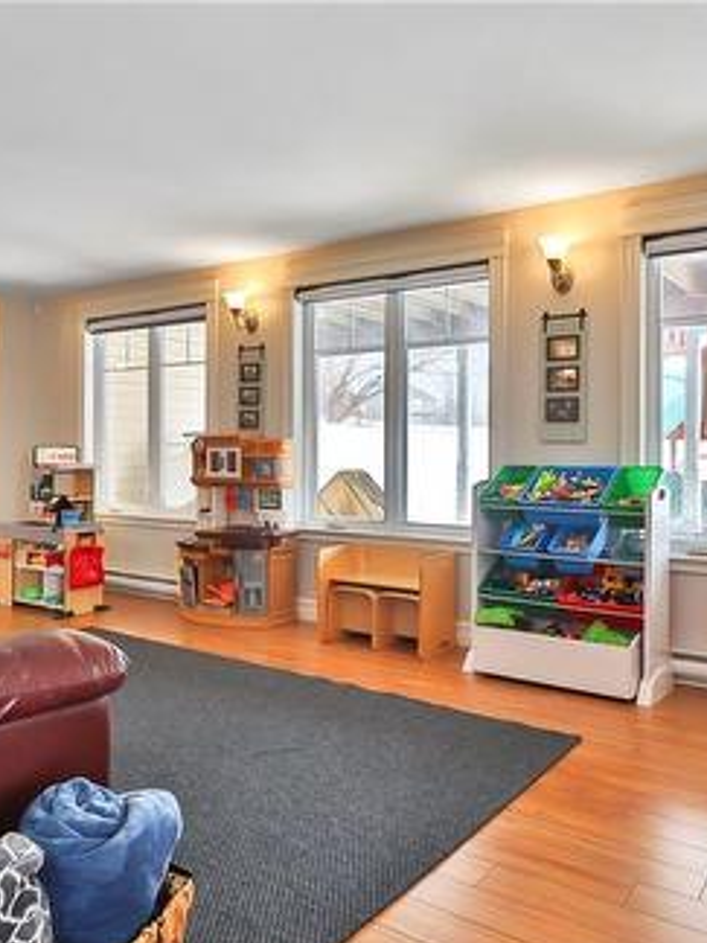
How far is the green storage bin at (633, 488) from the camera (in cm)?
379.5
